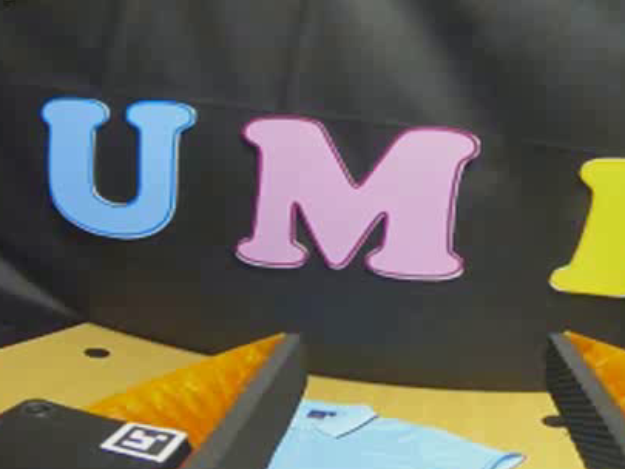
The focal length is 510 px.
[request] Pixel [102, 121] and pixel [114, 121]: distance (m)?
[reply] ~0.023 meters
[request] Let me know the depth of pixel [429, 252]. Use m.
[reply] ~0.745 meters
[request] Tell me how far into the scene pixel [371, 321] sits, measured from the camera. Use m.
[reply] ~0.822 meters
[request] I need to know which is nearer the camera, pixel [527, 28] or pixel [102, 121].
[reply] pixel [527, 28]
[request] How far does pixel [581, 148] lie from the point of view of this shot (m)?
[reply] ~0.635 meters
[request] Report the depth value at pixel [114, 121]. Use m.
[reply] ~0.793 meters
[request] In this picture, how far from the camera is pixel [281, 0] (m)?
[reply] ~0.679 meters
